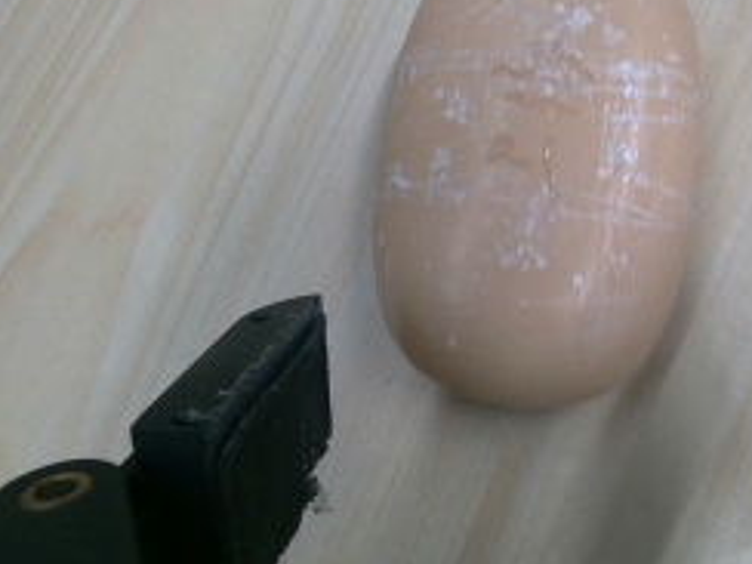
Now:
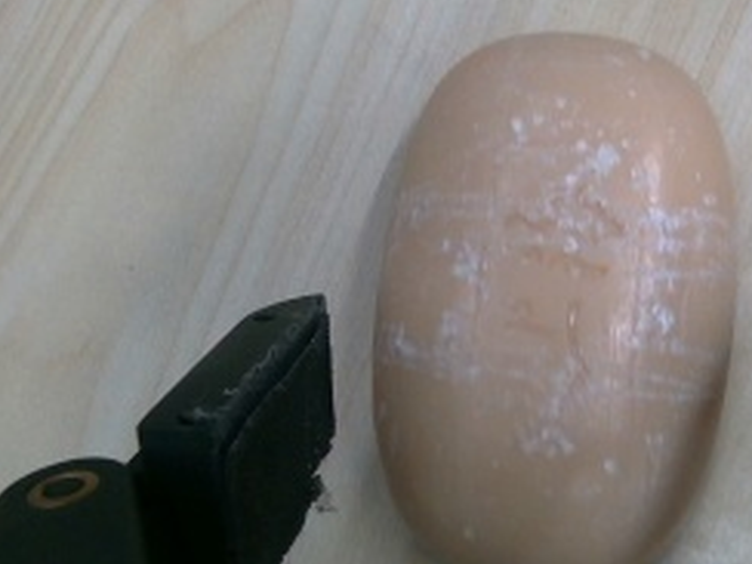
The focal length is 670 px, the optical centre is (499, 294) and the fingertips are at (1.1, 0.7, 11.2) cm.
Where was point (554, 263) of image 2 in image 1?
[532, 105]
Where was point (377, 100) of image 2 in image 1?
[388, 1]
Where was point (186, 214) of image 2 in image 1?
[217, 100]
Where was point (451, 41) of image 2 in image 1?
out of view
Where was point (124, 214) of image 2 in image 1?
[164, 100]
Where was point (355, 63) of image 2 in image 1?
out of view
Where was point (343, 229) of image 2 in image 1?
[354, 114]
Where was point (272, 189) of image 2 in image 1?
[293, 79]
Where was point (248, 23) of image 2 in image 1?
out of view
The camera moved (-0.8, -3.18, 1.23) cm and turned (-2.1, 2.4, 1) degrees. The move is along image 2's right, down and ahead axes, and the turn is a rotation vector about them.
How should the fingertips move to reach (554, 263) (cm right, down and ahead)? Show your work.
Match in image 1: (532, 105)
Lens distortion: small
With the camera's turn undone = (532, 105) rotated by (2.1, -2.4, -1) degrees = (501, 78)
Shift in y = 78 - 263 = -185 px
Pixels from centre = 78 - 294 = -216 px
Depth = (focal length · move down - pixels from centre · move ahead) / shift = (670 · (-3.18) - (-216) · 1.23) / (-185) = (-2130.6 - (-265.68)) / (-185) = -1864.92 / (-185) = 10.1 cm
Right of the camera = (x - centre x) · depth / focal length = (554 - 499) · 10.1 / 670 = 0.8 cm
Down from the camera = (y - centre y) · depth / focal length = (263 - 294) · 10.1 / 670 = -0.5 cm
Offset = (right, down, depth) - fingertips = (0.8, -0.5, 10.1) - (1.1, 0.7, 11.2) = (-0.3, -1.2, -1.1) cm
Between the fingers? maybe
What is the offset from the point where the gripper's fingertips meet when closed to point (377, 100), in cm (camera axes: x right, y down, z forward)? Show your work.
Match in image 1: (388, 1)
Lens distortion: small
With the camera's turn undone = (388, 1) rotated by (2.1, -2.4, -1) degrees = (351, -29)
Shift in y = -29 - 100 = -129 px
Pixels from centre = -29 - 294 = -323 px
Depth = (focal length · move down - pixels from centre · move ahead) / shift = (670 · (-3.18) - (-323) · 1.23) / (-129) = (-2130.6 - (-397.29)) / (-129) = -1733.31 / (-129) = 13.4 cm
Right of the camera = (x - centre x) · depth / focal length = (377 - 499) · 13.4 / 670 = -2.4 cm
Down from the camera = (y - centre y) · depth / focal length = (100 - 294) · 13.4 / 670 = -3.9 cm
Offset = (right, down, depth) - fingertips = (-2.4, -3.9, 13.4) - (1.1, 0.7, 11.2) = (-3.5, -4.6, 2.2) cm
Between the fingers? no
